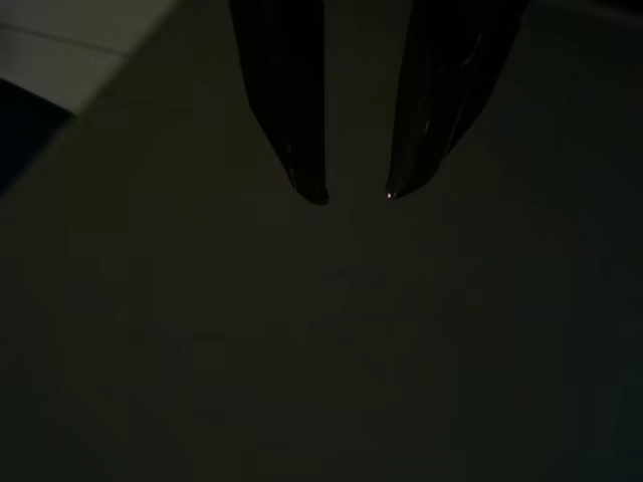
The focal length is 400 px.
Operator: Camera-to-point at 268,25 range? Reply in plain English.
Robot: The camera sees the point at 268,25 at a depth of 2.4 in.
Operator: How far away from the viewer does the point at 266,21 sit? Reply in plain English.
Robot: The range from the camera to the point at 266,21 is 2.4 in.
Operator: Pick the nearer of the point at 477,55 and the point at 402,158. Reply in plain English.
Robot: Of the point at 477,55 and the point at 402,158, the camera is closer to the point at 477,55.
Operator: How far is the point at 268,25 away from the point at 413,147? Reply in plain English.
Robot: A string stretched from the point at 268,25 to the point at 413,147 would measure 1.5 in.
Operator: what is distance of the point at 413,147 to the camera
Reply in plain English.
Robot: The point at 413,147 appears at a camera distance of 3.3 in.
